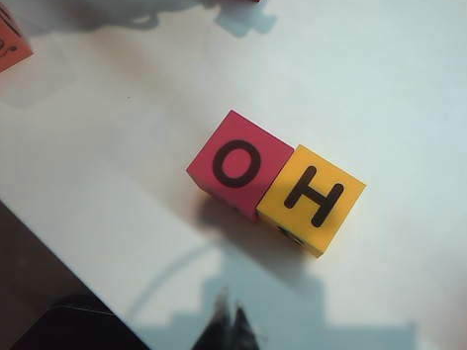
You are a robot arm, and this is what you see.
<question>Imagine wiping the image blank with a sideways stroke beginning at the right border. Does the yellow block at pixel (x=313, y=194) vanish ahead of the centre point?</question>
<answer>yes</answer>
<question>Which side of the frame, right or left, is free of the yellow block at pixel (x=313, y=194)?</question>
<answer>left</answer>
